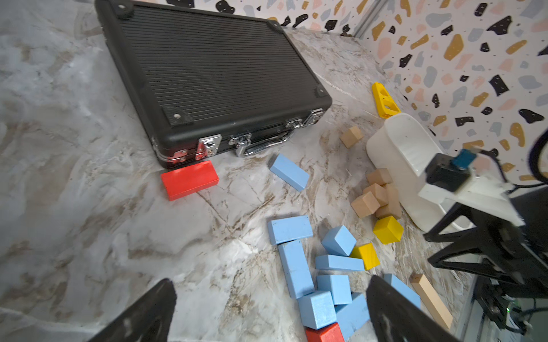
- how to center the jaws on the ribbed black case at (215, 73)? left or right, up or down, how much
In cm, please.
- 7.3 cm left; 8.9 cm up
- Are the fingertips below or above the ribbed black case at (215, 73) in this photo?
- below
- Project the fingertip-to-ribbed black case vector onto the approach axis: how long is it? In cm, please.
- 22.4 cm
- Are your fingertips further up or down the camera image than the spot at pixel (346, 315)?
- up
